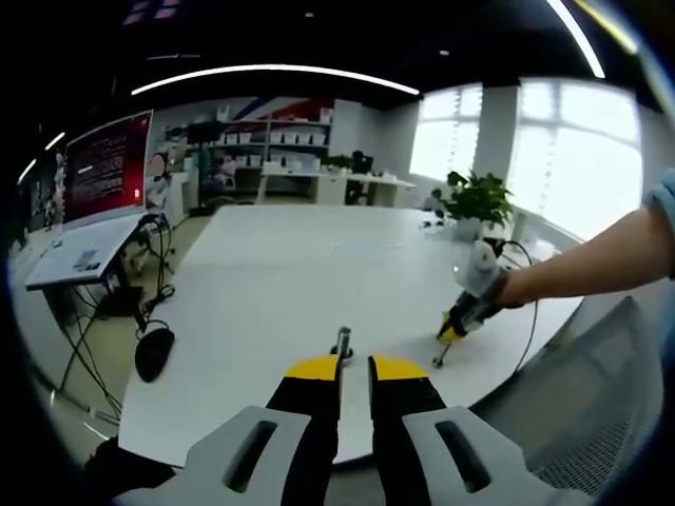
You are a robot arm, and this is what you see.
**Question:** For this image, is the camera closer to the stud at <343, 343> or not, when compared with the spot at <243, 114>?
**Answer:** Yes.

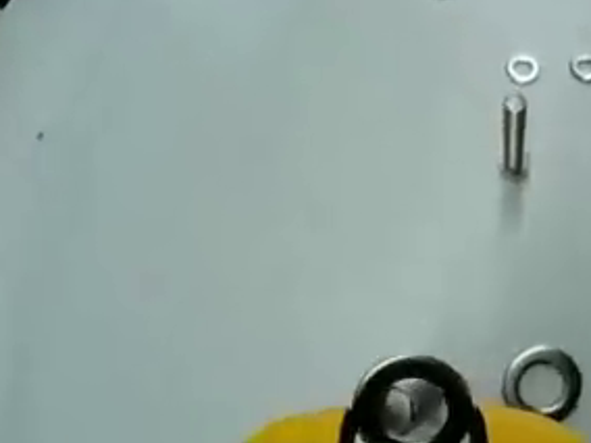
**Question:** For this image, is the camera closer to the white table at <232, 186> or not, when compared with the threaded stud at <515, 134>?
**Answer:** No.

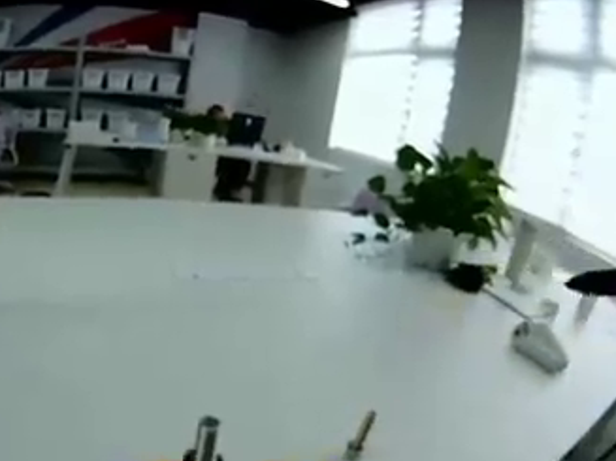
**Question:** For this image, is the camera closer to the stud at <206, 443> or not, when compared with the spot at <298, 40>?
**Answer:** Yes.

